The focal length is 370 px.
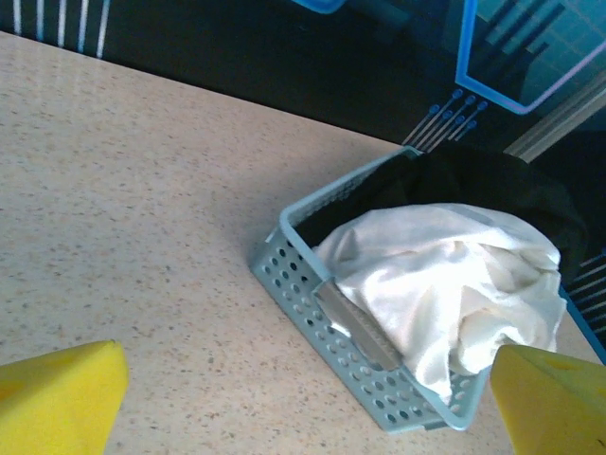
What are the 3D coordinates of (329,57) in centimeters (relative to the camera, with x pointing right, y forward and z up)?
(3.6, 49.5, 22.9)

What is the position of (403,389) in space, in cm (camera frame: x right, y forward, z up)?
(7.7, 27.8, -12.3)

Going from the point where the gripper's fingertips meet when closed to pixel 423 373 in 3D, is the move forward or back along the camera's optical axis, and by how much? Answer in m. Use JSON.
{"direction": "forward", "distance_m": 0.156}

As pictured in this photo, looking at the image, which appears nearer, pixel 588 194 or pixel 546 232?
pixel 546 232

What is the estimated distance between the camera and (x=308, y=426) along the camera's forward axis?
28.8cm

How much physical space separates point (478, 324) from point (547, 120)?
2.049ft

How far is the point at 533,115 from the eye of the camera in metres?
0.711

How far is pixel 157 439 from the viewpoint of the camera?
0.234 meters

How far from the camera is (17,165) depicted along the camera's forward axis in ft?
0.957

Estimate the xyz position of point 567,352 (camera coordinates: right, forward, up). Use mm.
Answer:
(402, 554, -190)

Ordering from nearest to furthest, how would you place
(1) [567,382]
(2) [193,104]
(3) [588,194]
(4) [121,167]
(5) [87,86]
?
(1) [567,382]
(4) [121,167]
(5) [87,86]
(2) [193,104]
(3) [588,194]

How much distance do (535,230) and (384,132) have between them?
1.157ft

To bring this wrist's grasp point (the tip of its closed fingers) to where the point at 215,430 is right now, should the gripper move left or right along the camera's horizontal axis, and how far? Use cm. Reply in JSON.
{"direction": "left", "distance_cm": 6.2}

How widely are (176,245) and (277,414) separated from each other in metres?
0.162

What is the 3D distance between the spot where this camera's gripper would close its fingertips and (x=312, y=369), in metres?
0.244

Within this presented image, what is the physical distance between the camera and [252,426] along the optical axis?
26.8 centimetres

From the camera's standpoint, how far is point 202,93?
0.469 metres

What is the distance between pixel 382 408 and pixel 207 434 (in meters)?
0.142

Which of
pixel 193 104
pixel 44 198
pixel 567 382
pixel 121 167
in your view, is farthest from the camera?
pixel 193 104

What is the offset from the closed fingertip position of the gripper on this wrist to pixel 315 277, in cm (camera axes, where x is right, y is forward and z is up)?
(0.9, 19.2, -0.4)

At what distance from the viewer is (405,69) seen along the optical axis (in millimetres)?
546

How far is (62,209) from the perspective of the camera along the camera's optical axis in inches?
11.44

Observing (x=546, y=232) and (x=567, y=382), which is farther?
(x=546, y=232)

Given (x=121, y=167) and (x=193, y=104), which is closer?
(x=121, y=167)

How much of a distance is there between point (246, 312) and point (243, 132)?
24.4 cm

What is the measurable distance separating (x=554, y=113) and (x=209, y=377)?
789 millimetres

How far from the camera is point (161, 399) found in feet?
0.815
